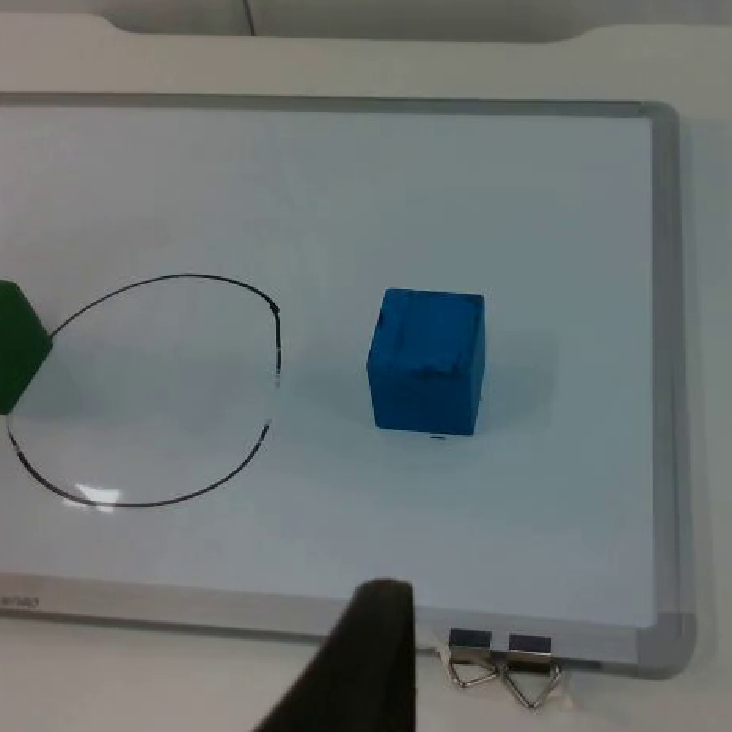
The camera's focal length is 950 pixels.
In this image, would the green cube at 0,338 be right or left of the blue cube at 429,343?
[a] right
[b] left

[b]

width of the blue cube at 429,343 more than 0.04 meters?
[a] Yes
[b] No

[a]

